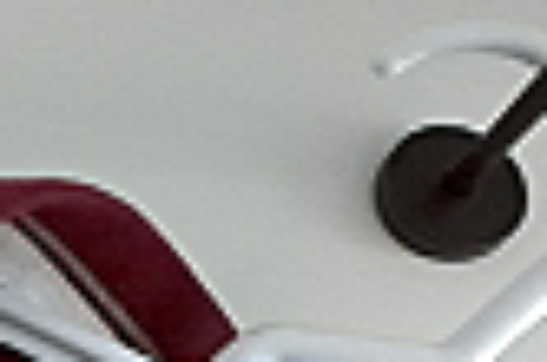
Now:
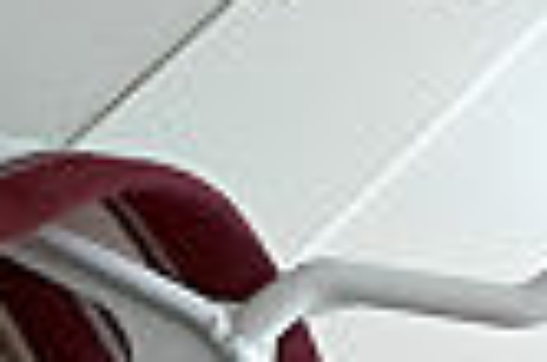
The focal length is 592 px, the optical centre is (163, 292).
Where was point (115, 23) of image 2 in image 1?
[304, 321]
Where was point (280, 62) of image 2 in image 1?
out of view
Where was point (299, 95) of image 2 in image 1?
out of view
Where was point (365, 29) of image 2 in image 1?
out of view
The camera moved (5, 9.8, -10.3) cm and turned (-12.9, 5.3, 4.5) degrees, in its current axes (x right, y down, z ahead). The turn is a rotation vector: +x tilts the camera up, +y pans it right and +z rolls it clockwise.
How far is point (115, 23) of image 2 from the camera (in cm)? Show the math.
Same point in image 1: (304, 321)
Lens distortion: small
Without the rotation = (304, 321) rotated by (12.9, -5.3, -4.5) degrees = (245, 178)
Shift in y = 178 - 23 = 155 px
Pixels from centre = 178 - 292 = -114 px
Depth = (focal length * move down - pixels from centre * move ahead) / shift = (592 * 9.8 - (-114) * (-10.3)) / 155 = (5801.6 - 1174.2) / 155 = 4627.4 / 155 = 29.9 cm
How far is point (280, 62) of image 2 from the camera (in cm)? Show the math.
Same point in image 1: out of view, so can't triangulate
Estimated depth ~ 30.2 cm
